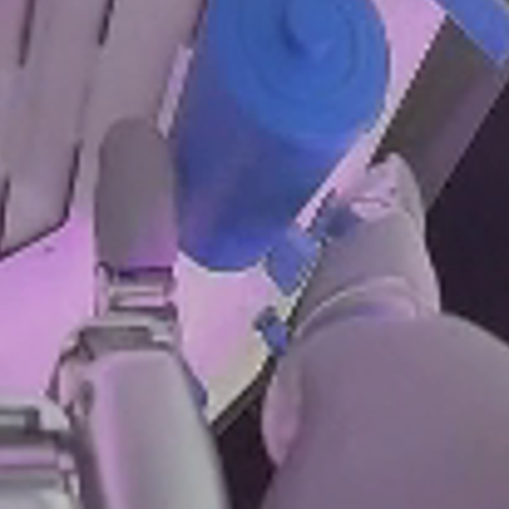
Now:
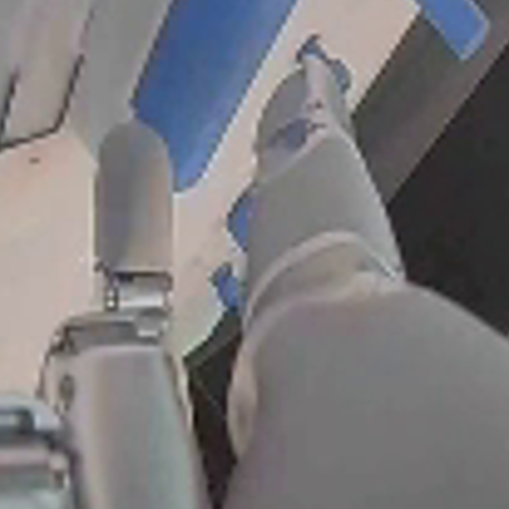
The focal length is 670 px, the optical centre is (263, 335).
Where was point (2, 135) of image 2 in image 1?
[1, 243]
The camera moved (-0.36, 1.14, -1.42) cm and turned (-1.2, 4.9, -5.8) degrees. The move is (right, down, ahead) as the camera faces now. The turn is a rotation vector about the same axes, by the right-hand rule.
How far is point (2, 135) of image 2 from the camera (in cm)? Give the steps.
Match in image 1: (1, 243)
Lens distortion: too large to triangulate
Depth by eye: about 12.9 cm
